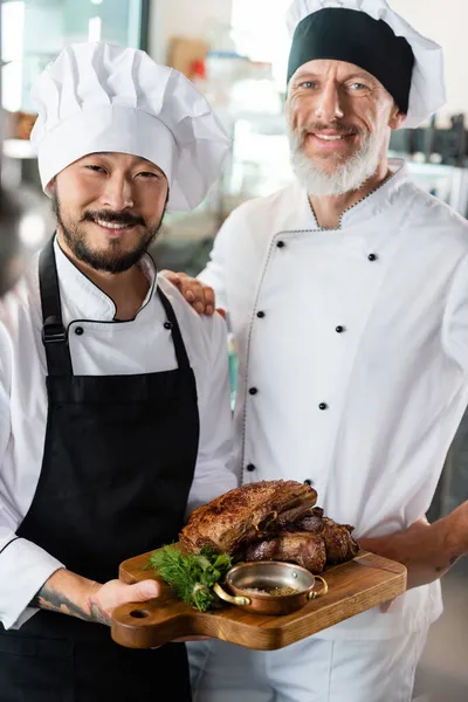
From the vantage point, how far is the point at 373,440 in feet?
7.15

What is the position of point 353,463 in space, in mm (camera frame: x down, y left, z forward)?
(264, -281, 2186)

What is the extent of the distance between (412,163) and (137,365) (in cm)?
217

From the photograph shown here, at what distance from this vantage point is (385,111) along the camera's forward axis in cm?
226

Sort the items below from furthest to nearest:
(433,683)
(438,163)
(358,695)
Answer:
1. (438,163)
2. (433,683)
3. (358,695)

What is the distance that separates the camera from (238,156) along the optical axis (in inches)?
155

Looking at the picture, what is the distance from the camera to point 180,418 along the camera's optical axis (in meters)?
2.06

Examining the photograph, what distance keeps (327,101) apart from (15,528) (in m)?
1.17

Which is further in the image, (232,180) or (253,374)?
(232,180)

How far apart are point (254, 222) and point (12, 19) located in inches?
55.0

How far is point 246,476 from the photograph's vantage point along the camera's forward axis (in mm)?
2316

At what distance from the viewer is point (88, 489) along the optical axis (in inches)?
74.3

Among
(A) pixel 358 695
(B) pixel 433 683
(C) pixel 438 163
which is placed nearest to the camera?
(A) pixel 358 695

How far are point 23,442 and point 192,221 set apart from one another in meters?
2.33

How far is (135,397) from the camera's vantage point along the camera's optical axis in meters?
1.96

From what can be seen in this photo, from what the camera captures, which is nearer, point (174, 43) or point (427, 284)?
point (427, 284)

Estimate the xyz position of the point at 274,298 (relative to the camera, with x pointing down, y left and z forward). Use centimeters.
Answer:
(-13, -10, 230)

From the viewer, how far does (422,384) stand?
221cm

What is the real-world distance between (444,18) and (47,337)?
232 cm

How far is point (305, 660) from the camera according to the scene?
7.10ft

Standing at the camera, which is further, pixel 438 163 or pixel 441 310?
pixel 438 163

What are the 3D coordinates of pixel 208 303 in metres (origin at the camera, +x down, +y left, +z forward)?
(-0.11, 0.06, 2.25)

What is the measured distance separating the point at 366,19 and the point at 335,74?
0.14m
